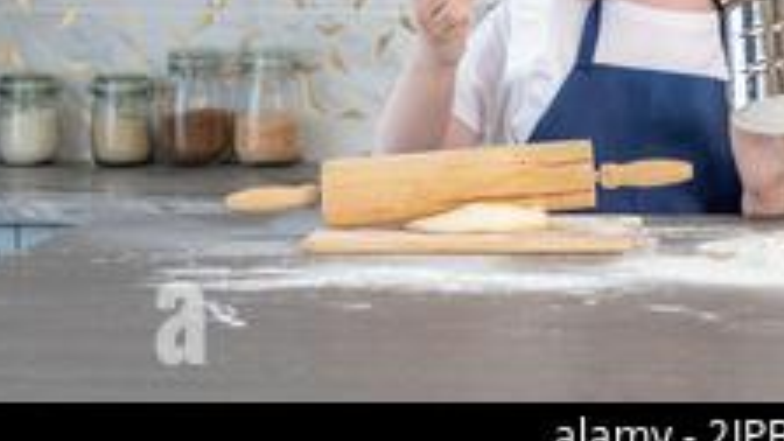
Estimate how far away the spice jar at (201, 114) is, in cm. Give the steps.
Edges: (196, 49), (196, 166)
Real span ~ 20.6 cm
Span in the image = 166 - 49 = 117 px
Focal length ~ 2120 px
Distance = focal length * real span / span in the image = 2120 * 20.6 / 117 = 373.3 cm
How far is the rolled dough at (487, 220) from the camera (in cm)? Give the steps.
Edges: (408, 224), (551, 220)
Real span ~ 12.5 cm
Span in the image = sqrt((551 - 408)**2 + (224 - 220)**2) = 143 px
Distance = focal length * real span / span in the image = 2120 * 12.5 / 143 = 185.3 cm
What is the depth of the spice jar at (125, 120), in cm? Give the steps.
Edges: (121, 72), (121, 167)
Real span ~ 16.6 cm
Span in the image = 167 - 72 = 95 px
Distance = focal length * real span / span in the image = 2120 * 16.6 / 95 = 370.4 cm
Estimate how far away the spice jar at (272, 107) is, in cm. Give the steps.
Edges: (268, 49), (268, 166)
Real span ~ 20.6 cm
Span in the image = 166 - 49 = 117 px
Distance = focal length * real span / span in the image = 2120 * 20.6 / 117 = 373.3 cm
